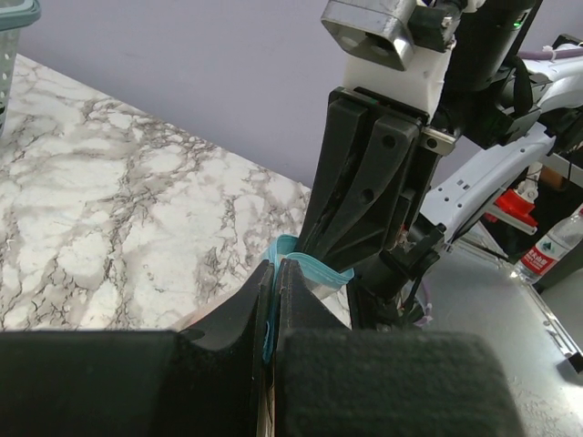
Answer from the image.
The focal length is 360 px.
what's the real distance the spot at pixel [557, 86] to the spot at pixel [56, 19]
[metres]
It comes to 0.772 m.

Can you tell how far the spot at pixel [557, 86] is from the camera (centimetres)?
Somewhere near 34.1 cm.

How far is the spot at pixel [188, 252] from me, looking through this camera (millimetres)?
447 mm.

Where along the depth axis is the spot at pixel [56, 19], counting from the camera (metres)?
The spot at pixel [56, 19] sits about 0.629 m away.

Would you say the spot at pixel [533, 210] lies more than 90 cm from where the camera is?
yes

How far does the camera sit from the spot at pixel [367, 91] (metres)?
It's about 0.207 m away.

